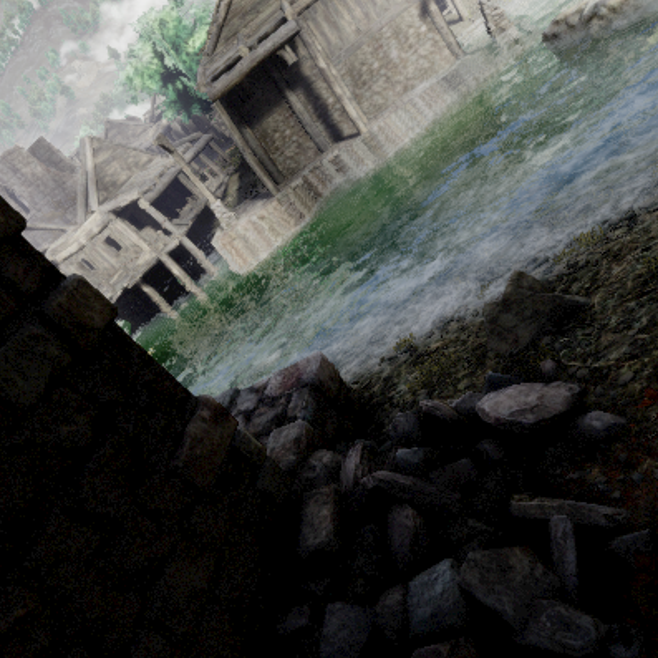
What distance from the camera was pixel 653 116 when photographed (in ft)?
33.4

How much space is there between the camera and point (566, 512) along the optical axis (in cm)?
341

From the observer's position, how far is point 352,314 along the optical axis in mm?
12439

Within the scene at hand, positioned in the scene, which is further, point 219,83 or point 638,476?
point 219,83

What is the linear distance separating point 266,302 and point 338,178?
795 cm

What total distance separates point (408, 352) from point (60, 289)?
5.69 m

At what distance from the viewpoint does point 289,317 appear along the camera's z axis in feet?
51.7

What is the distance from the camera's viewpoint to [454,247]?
11.6 meters

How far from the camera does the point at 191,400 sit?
416 centimetres

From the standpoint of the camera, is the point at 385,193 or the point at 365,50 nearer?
the point at 385,193

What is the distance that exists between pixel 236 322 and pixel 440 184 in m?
8.46

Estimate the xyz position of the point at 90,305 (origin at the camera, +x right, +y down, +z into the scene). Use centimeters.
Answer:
(-160, -16, 368)

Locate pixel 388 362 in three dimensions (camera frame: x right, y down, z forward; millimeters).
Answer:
(982, 539, 8567)

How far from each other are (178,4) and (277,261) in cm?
3062

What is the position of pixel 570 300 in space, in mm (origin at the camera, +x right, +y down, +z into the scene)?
(2796, -325, 5958)

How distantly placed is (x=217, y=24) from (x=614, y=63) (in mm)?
16096

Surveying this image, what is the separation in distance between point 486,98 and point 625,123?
9897mm

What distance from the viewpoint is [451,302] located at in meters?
8.96

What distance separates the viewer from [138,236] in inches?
1133

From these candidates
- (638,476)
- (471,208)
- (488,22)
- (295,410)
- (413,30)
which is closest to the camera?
(638,476)

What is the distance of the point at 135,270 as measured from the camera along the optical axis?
27.4 metres

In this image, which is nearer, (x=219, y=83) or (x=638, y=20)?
(x=638, y=20)

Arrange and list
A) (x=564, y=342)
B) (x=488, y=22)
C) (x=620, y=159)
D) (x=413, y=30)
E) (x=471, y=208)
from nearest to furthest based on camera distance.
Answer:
(x=564, y=342) < (x=620, y=159) < (x=471, y=208) < (x=488, y=22) < (x=413, y=30)
